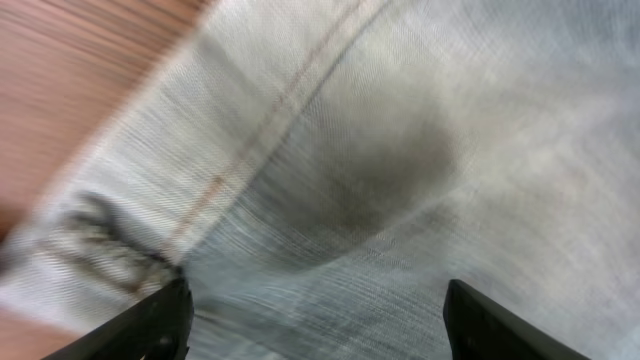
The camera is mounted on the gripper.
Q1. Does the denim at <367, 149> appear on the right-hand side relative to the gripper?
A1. yes

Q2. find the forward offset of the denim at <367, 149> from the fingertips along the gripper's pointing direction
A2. 3.5 cm

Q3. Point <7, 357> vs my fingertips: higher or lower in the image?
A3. lower

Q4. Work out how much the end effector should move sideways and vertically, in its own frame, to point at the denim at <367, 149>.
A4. 1.7 cm right and 3.2 cm up

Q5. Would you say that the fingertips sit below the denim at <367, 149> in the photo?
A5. yes

